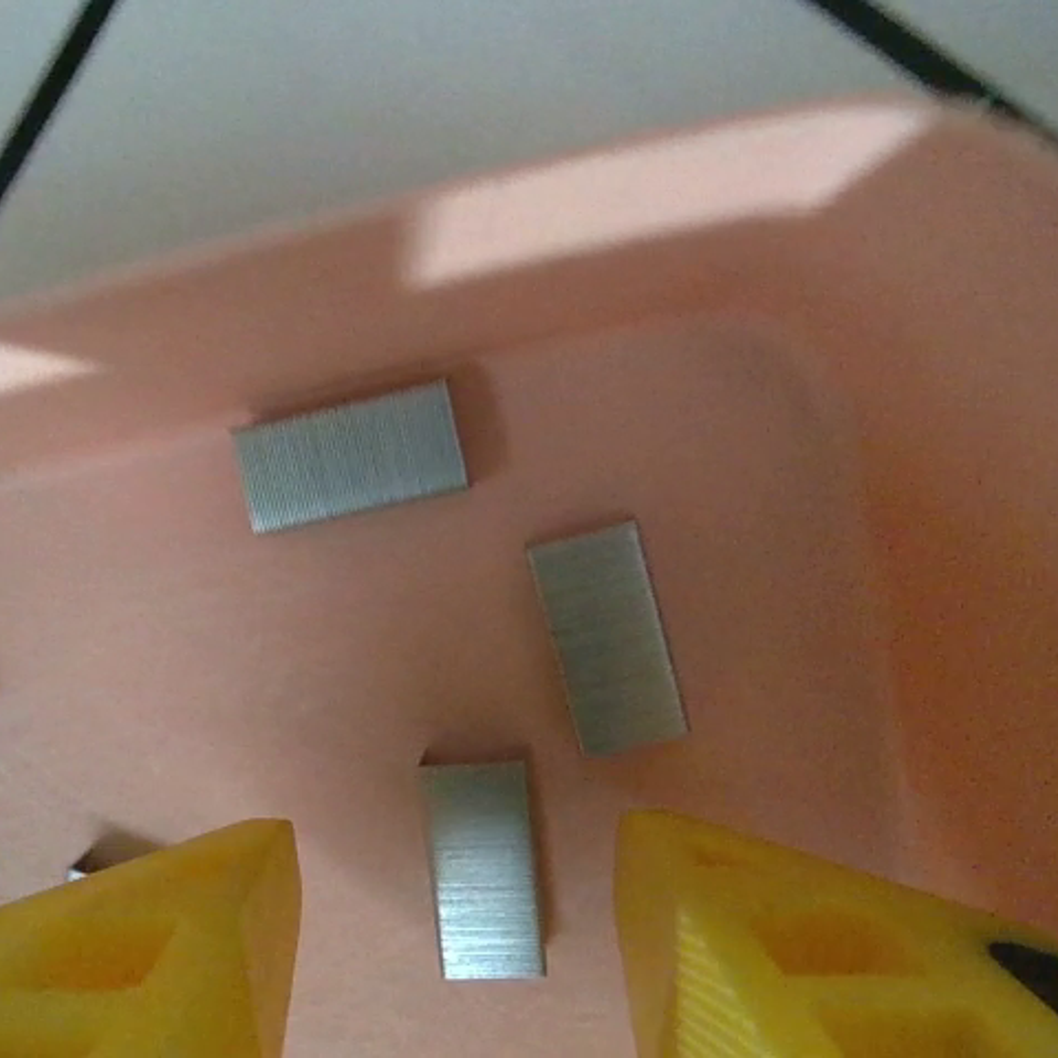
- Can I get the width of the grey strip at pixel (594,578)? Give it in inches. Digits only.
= 0.5
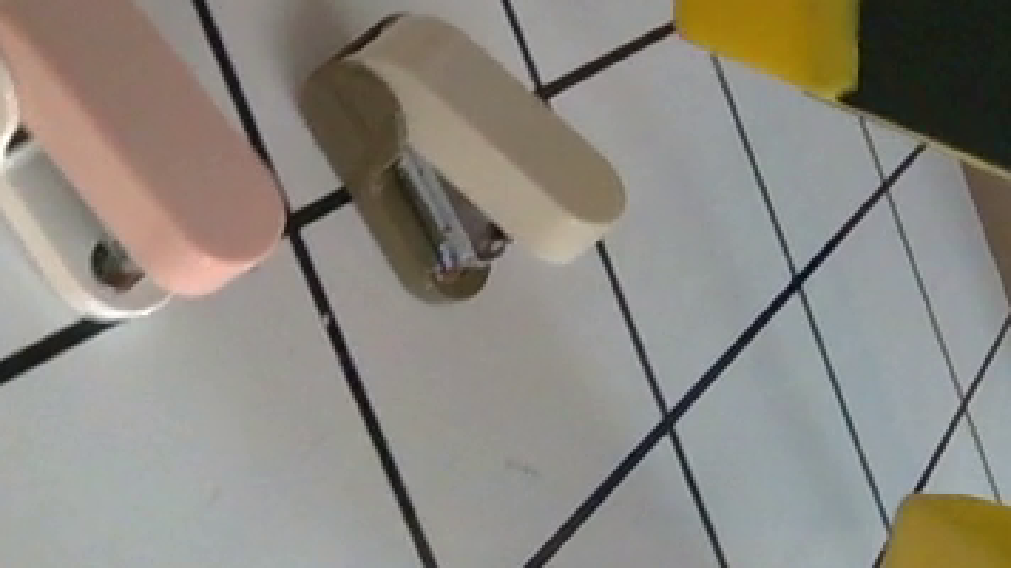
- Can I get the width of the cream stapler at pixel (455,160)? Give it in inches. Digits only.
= 1.9
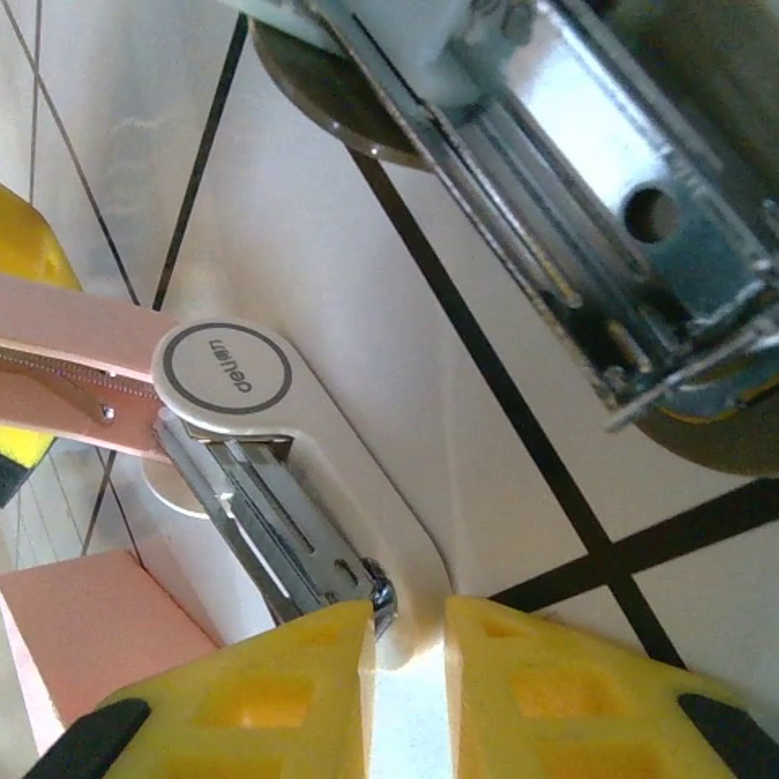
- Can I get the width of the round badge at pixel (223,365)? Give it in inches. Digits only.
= 0.8
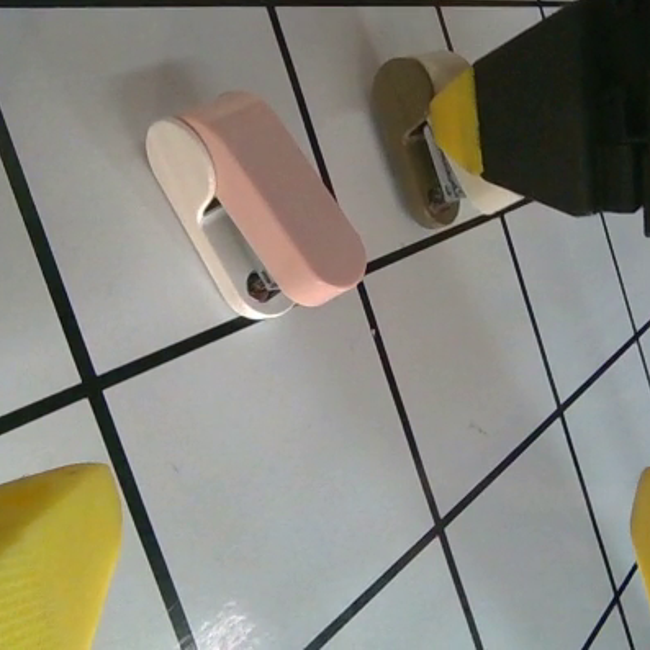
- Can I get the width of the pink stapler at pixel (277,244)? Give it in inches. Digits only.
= 1.6
